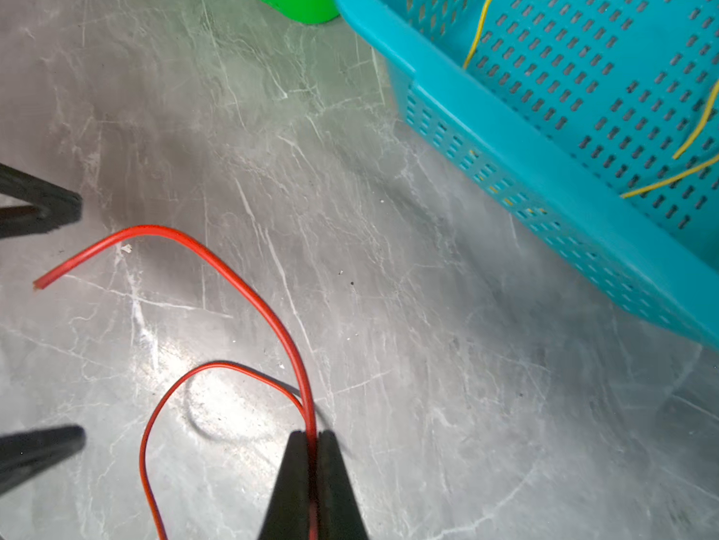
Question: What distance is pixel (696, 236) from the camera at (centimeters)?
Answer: ~22.4 centimeters

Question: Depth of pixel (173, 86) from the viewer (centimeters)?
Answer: ~22.8 centimeters

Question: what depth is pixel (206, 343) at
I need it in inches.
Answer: ~8.3 inches

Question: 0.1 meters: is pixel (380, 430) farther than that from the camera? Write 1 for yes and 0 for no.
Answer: 1

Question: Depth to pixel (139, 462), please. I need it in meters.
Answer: ~0.204 meters

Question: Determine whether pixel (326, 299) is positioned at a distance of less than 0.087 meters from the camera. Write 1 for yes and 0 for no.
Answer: 0

